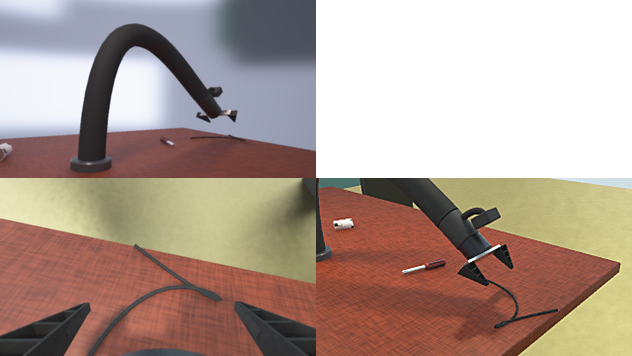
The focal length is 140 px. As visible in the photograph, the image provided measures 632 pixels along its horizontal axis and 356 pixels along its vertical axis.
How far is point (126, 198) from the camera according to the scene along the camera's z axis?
5.148ft

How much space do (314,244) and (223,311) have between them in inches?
75.66

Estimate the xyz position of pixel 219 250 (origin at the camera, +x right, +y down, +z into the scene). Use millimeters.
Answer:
(543, -147, 1258)

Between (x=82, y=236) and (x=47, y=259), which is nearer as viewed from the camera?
(x=47, y=259)

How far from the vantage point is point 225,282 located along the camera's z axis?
0.640 feet

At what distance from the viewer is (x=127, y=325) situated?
0.512 ft

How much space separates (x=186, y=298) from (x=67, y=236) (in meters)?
0.202

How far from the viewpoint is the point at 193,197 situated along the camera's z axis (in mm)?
1682

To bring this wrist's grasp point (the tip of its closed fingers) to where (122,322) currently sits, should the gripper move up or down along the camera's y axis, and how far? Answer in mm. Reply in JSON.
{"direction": "down", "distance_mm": 34}

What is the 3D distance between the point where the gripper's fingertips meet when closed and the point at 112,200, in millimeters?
1685

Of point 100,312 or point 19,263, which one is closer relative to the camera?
point 100,312

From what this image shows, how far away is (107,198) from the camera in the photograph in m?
1.549

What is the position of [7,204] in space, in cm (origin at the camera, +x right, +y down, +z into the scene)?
(-147.1, -60.4, 137.7)

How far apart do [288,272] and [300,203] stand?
4.174ft

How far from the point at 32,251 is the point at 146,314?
0.607ft

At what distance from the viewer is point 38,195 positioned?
149.5cm

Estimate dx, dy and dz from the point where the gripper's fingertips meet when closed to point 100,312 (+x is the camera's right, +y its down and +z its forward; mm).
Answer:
(-69, 23, 59)

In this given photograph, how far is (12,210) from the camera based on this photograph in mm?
1338

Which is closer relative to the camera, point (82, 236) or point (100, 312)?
point (100, 312)

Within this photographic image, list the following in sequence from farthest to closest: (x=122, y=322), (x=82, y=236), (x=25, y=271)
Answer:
(x=82, y=236)
(x=25, y=271)
(x=122, y=322)

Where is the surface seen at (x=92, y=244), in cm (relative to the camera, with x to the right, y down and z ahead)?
(-9.9, -3.4, 21.4)

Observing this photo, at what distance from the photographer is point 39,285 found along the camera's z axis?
174 millimetres

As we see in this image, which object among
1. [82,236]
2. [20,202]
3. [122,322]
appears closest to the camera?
[122,322]

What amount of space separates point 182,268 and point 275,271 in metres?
1.358

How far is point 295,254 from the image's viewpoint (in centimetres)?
130.0

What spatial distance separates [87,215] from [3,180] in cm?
115.0
